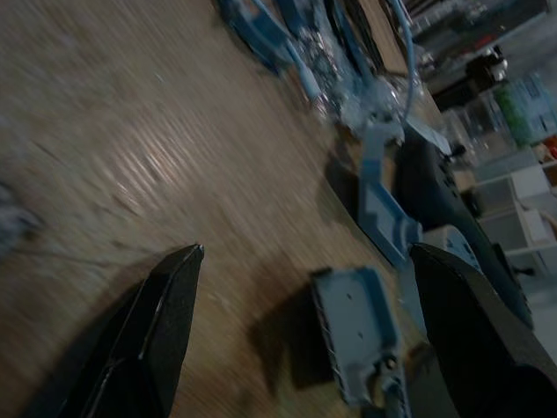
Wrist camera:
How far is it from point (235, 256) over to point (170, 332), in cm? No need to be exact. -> 5 cm
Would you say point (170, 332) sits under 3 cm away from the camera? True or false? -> false
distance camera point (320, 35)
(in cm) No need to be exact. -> 27 cm
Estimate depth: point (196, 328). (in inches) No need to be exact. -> 4 in
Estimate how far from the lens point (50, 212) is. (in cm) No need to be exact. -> 9 cm
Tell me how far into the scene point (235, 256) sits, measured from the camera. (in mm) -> 128 mm
